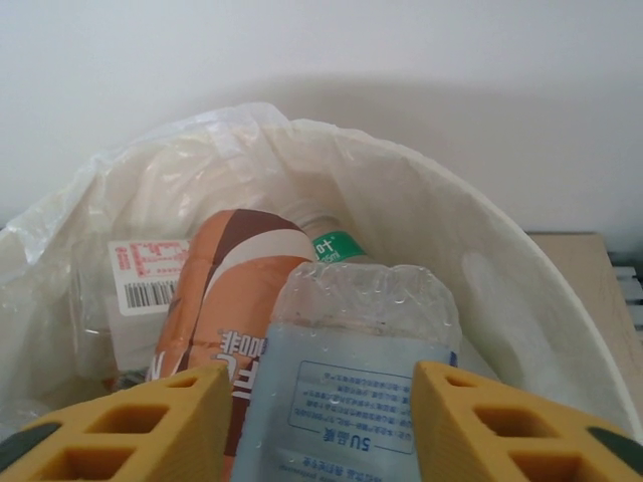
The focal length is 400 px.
Q: What's the range from the camera to the point at (201,38)? No need to be exact.
A: 303 mm
Q: What's the range from the camera to the brown-orange bottle at (226,291)? No need to be exact.
A: 151 mm
Q: What's the range from the camera to the point at (19,164)? No need to be exact.
A: 460 mm
Q: What's the range from the camera to the green label at (337,244)? No need to be exact.
A: 212 mm
Q: What's the range from the camera to the point at (88,50)? No need to be exact.
A: 320 mm
Q: What's the range from the camera to the point at (611,225)? No need to be exact.
A: 463 mm
Q: How far would I have to move to get from the brown-orange bottle at (226,291) to the green label at (337,244) in a straight line? No need to be exact.
A: 77 mm
Q: Please give distance of the point at (611,225) from the point at (36,386). No need to be exact.
A: 562 mm
